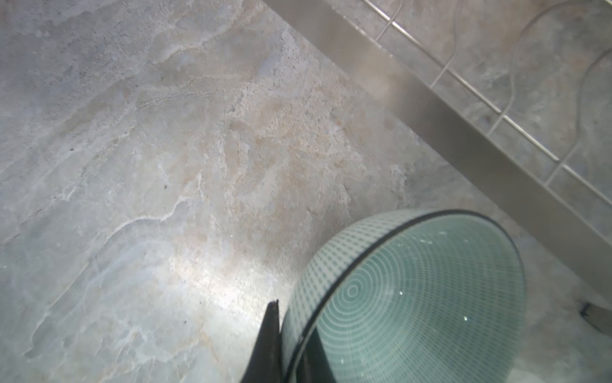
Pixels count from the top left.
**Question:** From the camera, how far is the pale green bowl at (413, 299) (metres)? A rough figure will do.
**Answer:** It's roughly 0.12 metres from the lens.

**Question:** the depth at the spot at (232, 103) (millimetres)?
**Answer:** That's 165 millimetres.

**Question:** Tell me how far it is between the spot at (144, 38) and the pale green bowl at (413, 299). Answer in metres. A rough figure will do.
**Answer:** roughly 0.26 metres

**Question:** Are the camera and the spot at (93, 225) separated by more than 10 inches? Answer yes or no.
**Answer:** no

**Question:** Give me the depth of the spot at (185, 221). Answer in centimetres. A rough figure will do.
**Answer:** It's roughly 16 centimetres from the lens.

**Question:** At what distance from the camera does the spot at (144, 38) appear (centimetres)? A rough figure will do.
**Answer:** Roughly 17 centimetres.

